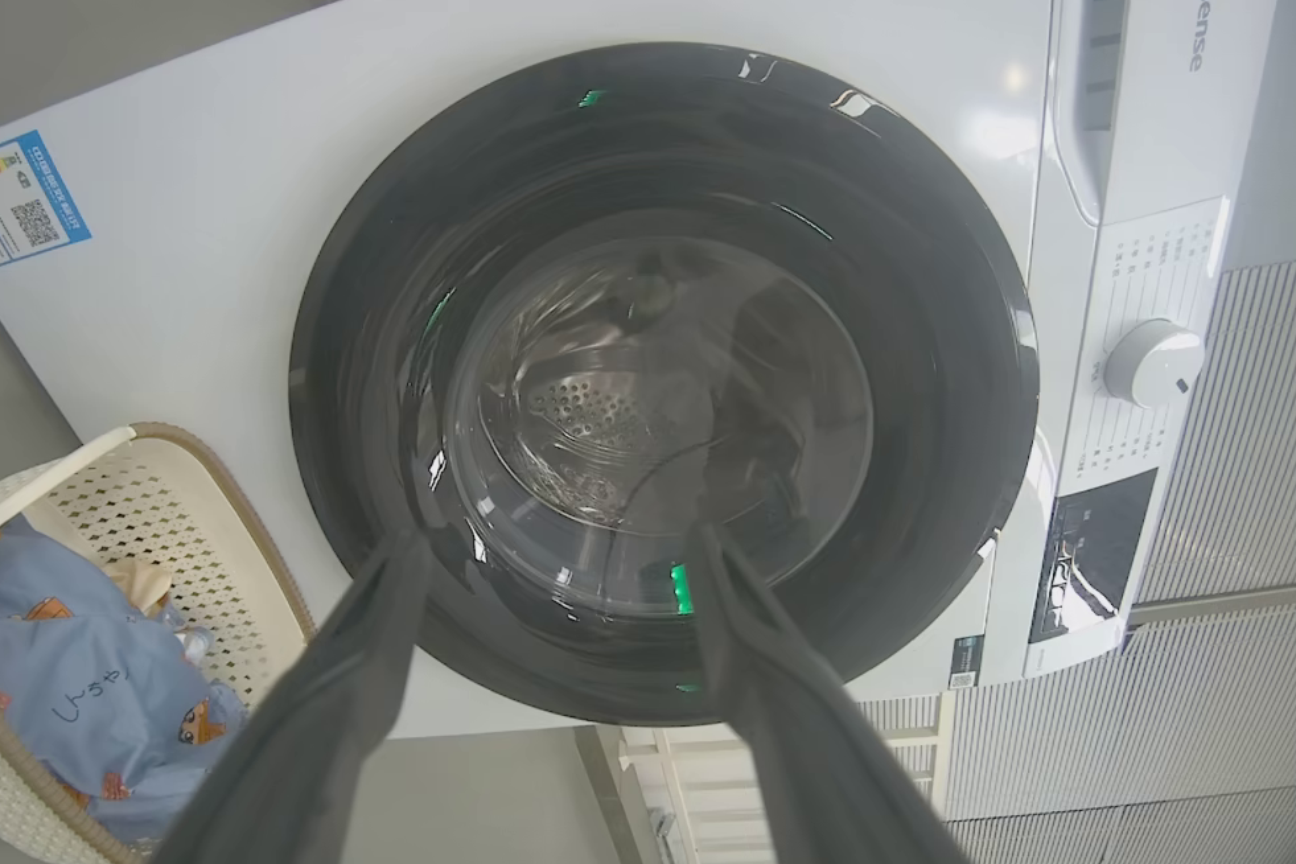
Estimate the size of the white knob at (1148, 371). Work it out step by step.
Actual span ≈ 5.3 cm
Edge pixels: (1132, 403), (1175, 323)
Apparent span = √((1175 - 1132)² + (403 - 323)²) = 91 px
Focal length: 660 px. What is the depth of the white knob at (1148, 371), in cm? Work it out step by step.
Depth = focal length × actual span / apparent span = 660 × 5.3 / 91 = 38.4 cm
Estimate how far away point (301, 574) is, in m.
0.532
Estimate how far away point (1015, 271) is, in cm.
34.8
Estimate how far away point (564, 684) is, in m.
0.513
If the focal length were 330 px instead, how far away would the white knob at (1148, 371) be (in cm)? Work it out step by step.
Depth = focal length × actual span / apparent span = 330 × 5.3 / 91 = 19.2 cm
